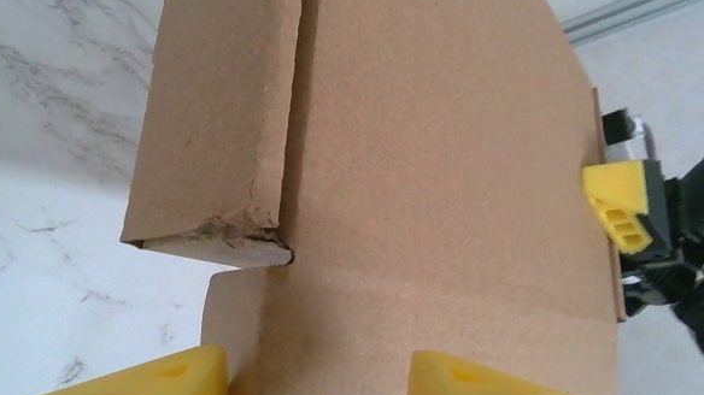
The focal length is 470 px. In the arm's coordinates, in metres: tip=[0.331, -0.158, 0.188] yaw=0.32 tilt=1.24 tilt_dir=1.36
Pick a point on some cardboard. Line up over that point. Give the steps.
Cardboard: at (436, 224)
Where the gripper would land: (321, 372)
Error right in the picture ≈ 0.038 m
Error up in the picture ≈ 0.044 m
Picture right, in the arm's axes = (cos(yaw), sin(yaw)) = (cos(0.32), sin(0.32)) = (0.949, 0.315)
Picture up, in the arm's axes = (-sin(yaw), cos(yaw)) = (-0.315, 0.949)
Move = error right × picture right + error up × picture up = 0.038 × (0.949, 0.315) + 0.044 × (-0.315, 0.949) = (0.022, 0.054) m
New position = tip + move = (0.331, -0.158) + (0.022, 0.054) = (0.353, -0.104) m
Distance to move = √(0.022² + 0.054²) = 0.058 m
Lined up to begin with (within 0.02 m)? 0.058 ≥ 0.02, so no
